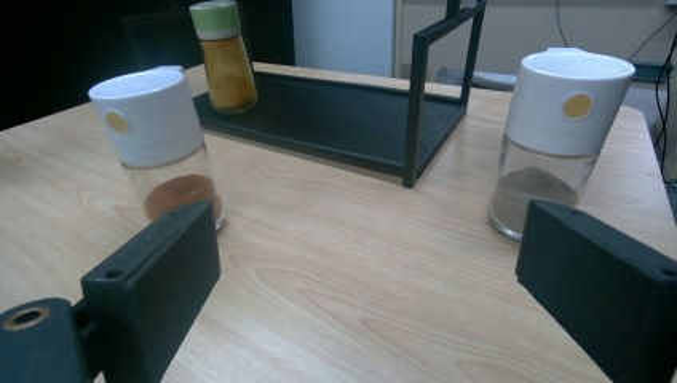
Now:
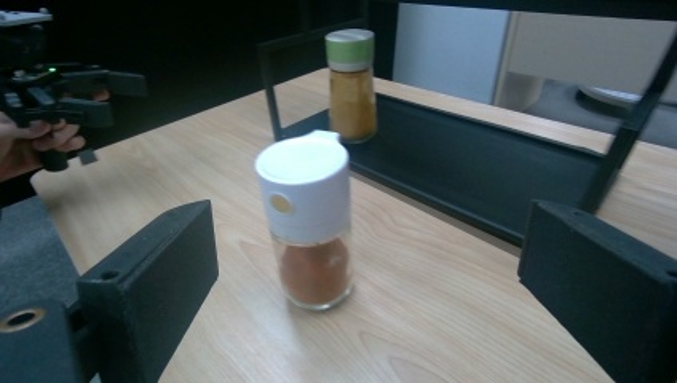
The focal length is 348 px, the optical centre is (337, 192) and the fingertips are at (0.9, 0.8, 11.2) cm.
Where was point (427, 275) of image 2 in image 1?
[297, 204]
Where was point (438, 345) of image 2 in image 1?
[305, 252]
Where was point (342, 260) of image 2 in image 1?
[206, 190]
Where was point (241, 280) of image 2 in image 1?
[115, 235]
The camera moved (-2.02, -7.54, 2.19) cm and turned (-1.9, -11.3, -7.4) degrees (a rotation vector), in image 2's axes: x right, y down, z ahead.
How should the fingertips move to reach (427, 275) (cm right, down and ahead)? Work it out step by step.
Match in image 1: (297, 204)
Lens distortion: small
With the camera's turn undone = (297, 204) rotated by (1.9, 11.3, 7.4) degrees = (365, 192)
Parallax in y = 192 − 275 = -83 px
Pixels from centre = 192 − 192 = 0 px
Depth = (focal length × move down − pixels from centre × move ahead) ÷ parallax = (348 × (-7.54) − 0 × 2.19) ÷ (-83) = (-2623.92 − 0) ÷ (-83) = -2623.92 ÷ (-83) = 31.6 cm
Right of the camera = (x − centre x) × depth ÷ focal length = (427 − 337) × 31.6 ÷ 348 = 8.2 cm
Down from the camera = (y − centre y) × depth ÷ focal length = (275 − 192) × 31.6 ÷ 348 = 7.5 cm
Offset = (right, down, depth) − fingertips = (8.2, 7.5, 31.6) − (0.9, 0.8, 11.2) = (7.3, 6.7, 20.4) cm
Between the fingers? no
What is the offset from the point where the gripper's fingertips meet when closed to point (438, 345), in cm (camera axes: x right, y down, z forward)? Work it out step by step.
Match in image 1: (305, 252)
Lens distortion: small
With the camera's turn undone = (305, 252) rotated by (1.9, 11.3, 7.4) degrees = (367, 240)
Parallax in y = 240 − 345 = -105 px
Pixels from centre = 240 − 192 = 48 px
Depth = (focal length × move down − pixels from centre × move ahead) ÷ parallax = (348 × (-7.54) − 48 × 2.19) ÷ (-105) = (-2623.92 − 105.12) ÷ (-105) = -2729.04 ÷ (-105) = 26.0 cm
Right of the camera = (x − centre x) × depth ÷ focal length = (438 − 337) × 26.0 ÷ 348 = 7.5 cm
Down from the camera = (y − centre y) × depth ÷ focal length = (345 − 192) × 26.0 ÷ 348 = 11.4 cm
Offset = (right, down, depth) − fingertips = (7.5, 11.4, 26.0) − (0.9, 0.8, 11.2) = (6.6, 10.6, 14.8) cm
Between the fingers? no
